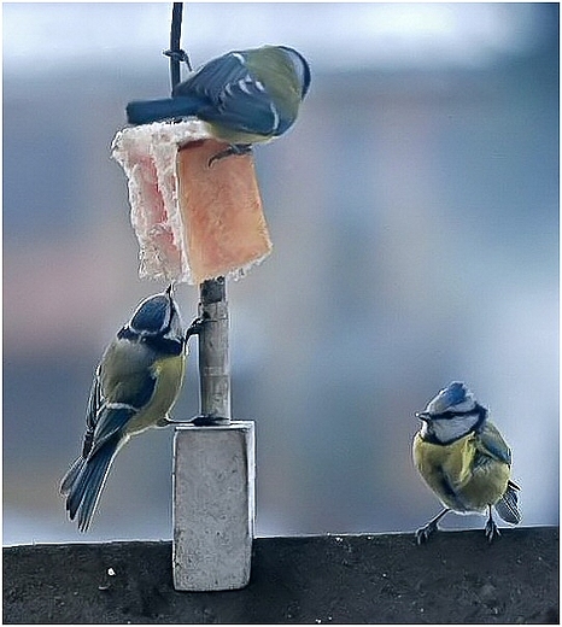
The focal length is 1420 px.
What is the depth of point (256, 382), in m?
0.801
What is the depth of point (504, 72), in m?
0.819
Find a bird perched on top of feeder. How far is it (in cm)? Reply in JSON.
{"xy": [238, 97], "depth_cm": 61.4}
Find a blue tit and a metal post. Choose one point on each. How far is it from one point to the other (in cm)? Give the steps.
Blue tit: pixel (128, 394), depth ≈ 64.1 cm
Metal post: pixel (214, 470), depth ≈ 64.1 cm
Difference in the image plane ≈ 5.2 cm
Depth difference = 64.1 − 64.1 = 0.0 cm
Distance = √(difference in the image plane² + depth difference²) = √(5.2² + 0.0²) = 5.2 cm
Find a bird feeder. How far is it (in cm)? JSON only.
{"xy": [203, 253], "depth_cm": 62.2}
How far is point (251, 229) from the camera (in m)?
0.629
